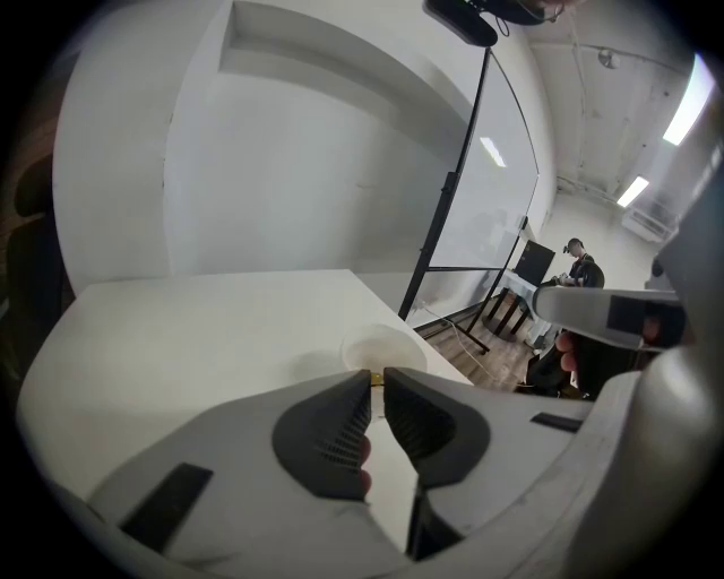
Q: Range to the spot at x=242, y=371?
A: Approx. 7 inches.
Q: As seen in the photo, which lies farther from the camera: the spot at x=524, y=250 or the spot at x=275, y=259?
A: The spot at x=524, y=250.
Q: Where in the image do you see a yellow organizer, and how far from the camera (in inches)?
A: Can't see any yellow organizer.
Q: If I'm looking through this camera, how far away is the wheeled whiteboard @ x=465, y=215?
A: Approx. 21 inches.
